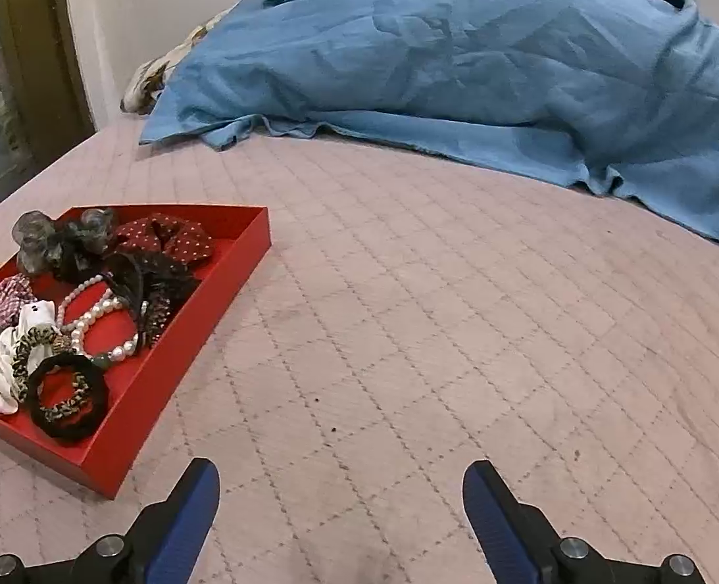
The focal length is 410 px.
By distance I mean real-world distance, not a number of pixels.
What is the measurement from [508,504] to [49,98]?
1.365 m

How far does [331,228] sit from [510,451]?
23.5 centimetres

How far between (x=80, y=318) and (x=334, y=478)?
219 millimetres

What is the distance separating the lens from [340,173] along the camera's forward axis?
1.464ft

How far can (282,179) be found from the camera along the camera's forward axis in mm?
438

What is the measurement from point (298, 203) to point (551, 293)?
24.4cm

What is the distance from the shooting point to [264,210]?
0.998ft

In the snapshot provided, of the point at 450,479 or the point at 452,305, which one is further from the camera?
the point at 452,305

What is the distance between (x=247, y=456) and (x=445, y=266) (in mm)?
203

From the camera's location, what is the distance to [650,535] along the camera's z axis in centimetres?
13.5

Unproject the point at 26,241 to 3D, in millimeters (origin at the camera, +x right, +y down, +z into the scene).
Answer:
(-272, -55, 249)

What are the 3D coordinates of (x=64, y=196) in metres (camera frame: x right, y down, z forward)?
(-0.428, -0.160, 0.469)

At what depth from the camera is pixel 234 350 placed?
0.235 metres

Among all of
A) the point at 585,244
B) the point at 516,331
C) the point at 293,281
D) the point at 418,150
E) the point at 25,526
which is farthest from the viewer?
the point at 418,150

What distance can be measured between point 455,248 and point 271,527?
0.254 metres

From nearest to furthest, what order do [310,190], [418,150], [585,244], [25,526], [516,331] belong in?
1. [25,526]
2. [516,331]
3. [585,244]
4. [310,190]
5. [418,150]

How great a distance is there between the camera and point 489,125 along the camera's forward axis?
0.506 meters

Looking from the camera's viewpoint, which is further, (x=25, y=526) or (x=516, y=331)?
(x=516, y=331)

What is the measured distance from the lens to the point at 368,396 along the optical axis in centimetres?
21.1

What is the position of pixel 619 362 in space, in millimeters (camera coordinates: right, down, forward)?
(178, 41, 230)

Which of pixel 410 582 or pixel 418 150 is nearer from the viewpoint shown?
pixel 410 582

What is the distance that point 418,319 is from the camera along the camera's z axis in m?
0.260

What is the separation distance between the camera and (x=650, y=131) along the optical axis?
0.430 m
